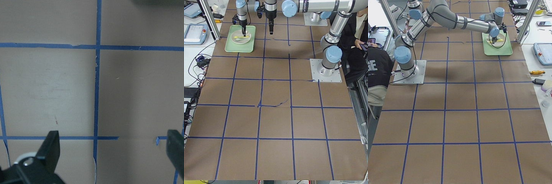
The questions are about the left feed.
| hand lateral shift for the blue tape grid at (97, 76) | Left: 2 cm |
